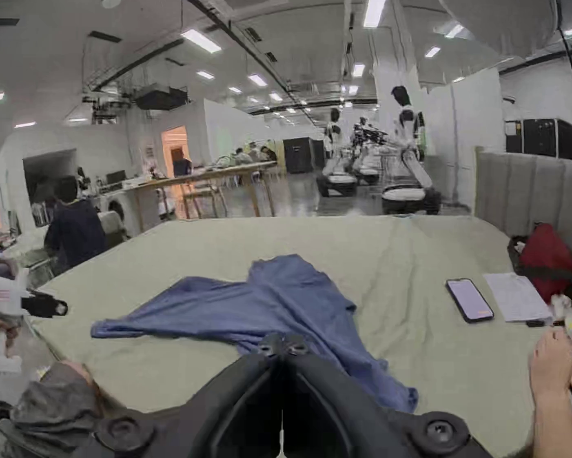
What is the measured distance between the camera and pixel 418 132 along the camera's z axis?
2148 mm

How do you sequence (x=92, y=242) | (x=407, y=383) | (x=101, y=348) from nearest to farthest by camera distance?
(x=407, y=383), (x=101, y=348), (x=92, y=242)

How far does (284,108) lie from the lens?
774.6cm

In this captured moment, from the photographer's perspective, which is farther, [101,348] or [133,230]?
[133,230]

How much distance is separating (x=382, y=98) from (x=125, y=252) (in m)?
6.21

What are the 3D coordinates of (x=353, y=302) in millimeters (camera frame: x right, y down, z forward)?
(156, 169, 503)

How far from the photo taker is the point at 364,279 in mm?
596

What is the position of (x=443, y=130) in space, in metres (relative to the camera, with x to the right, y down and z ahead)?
(2.417, -1.539, 2.818)

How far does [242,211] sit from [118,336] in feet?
11.30

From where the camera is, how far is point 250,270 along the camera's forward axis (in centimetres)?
71.1

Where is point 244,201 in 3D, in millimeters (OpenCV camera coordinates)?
(-838, -561, 4619)

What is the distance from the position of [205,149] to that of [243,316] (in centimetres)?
743.3

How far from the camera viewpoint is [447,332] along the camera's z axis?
1.184 ft

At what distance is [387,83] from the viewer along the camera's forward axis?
4.79 m

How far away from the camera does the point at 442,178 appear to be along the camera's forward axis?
3.10m

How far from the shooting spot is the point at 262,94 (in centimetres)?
766.6

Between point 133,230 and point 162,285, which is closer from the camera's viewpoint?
point 162,285

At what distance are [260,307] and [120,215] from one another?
2.93 meters

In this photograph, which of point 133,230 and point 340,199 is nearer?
point 133,230

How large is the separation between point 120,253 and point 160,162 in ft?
25.47

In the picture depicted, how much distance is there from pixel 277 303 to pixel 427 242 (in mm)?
615

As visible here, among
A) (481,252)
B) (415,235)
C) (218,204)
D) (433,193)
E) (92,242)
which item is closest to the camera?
(481,252)

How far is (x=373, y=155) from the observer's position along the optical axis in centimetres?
465.0
